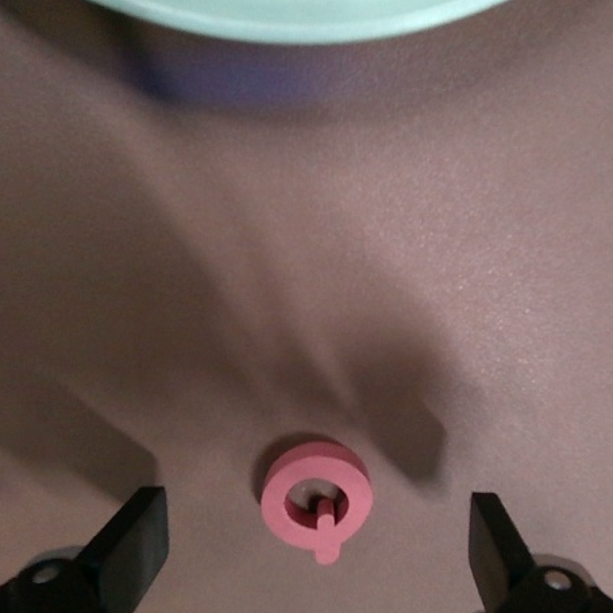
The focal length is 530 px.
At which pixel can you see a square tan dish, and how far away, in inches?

not in view

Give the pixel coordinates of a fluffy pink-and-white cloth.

fluffy pink-and-white cloth not visible

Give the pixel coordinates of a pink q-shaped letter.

(317,497)

